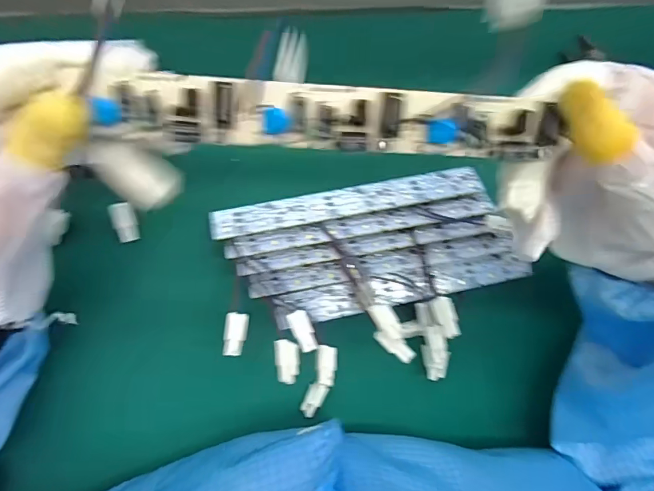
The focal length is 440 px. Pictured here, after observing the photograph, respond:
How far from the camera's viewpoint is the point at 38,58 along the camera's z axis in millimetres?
159

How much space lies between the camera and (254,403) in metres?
0.320

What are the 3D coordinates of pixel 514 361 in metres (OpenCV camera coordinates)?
(0.141, 0.087, 0.330)

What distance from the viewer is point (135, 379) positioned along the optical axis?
0.316 m

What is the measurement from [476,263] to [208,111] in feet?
0.767

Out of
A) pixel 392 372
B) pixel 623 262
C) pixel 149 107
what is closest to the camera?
pixel 149 107

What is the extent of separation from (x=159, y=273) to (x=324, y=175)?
0.499 feet

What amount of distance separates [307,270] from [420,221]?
0.290 feet

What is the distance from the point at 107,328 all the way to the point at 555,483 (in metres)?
0.315

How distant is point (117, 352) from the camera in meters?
0.313

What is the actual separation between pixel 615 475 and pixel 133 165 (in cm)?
35.2

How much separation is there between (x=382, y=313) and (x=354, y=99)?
14.5 centimetres

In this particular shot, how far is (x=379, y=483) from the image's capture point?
232mm

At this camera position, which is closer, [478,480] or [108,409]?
[478,480]

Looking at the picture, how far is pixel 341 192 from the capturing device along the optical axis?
1.046ft

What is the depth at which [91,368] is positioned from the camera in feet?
1.012

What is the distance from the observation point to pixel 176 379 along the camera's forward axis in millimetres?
321

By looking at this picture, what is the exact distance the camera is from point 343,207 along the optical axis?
31.1cm

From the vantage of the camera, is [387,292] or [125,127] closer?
[125,127]

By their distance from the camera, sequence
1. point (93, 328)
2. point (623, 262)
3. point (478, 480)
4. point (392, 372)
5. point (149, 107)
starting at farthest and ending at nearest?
point (392, 372) → point (93, 328) → point (478, 480) → point (623, 262) → point (149, 107)

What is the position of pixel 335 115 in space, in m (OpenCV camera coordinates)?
(0.003, -0.050, 0.171)

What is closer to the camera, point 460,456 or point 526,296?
point 460,456

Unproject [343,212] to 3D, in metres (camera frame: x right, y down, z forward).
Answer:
(0.011, -0.023, 0.309)
